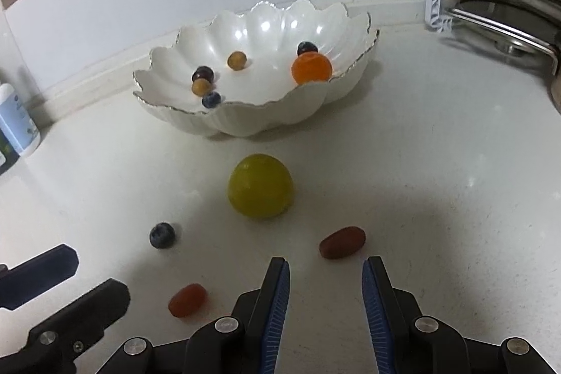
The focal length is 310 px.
The yellow-green round fruit seen at x=260, y=193 has a width of 0.048 m.
The estimated distance from the small orange fruit seen at x=311, y=68 to the darker red grape seen at x=343, y=242 is 0.202 m.
Given the yellow-green round fruit seen at x=260, y=193 and the scalloped white bowl seen at x=270, y=117, the farther one from the lens is the scalloped white bowl.
